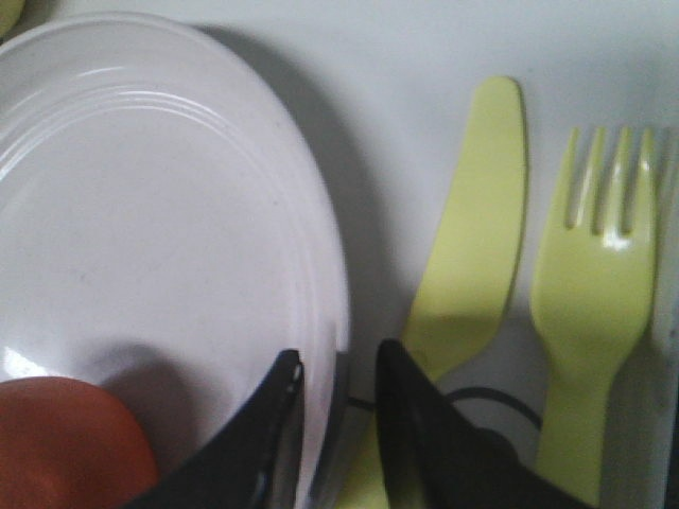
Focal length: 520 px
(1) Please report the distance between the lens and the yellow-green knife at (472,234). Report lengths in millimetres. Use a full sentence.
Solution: The estimated depth of the yellow-green knife at (472,234) from the camera is 135 millimetres.
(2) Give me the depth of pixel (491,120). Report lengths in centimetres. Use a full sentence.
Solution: Pixel (491,120) is at a depth of 13.7 centimetres.
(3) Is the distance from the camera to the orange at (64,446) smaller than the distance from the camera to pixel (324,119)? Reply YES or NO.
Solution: YES.
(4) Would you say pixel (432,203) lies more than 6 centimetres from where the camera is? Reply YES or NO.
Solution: YES.
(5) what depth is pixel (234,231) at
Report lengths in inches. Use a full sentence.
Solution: Looking through the camera, pixel (234,231) is about 6.5 inches away.
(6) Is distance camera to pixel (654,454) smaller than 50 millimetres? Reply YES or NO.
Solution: NO.
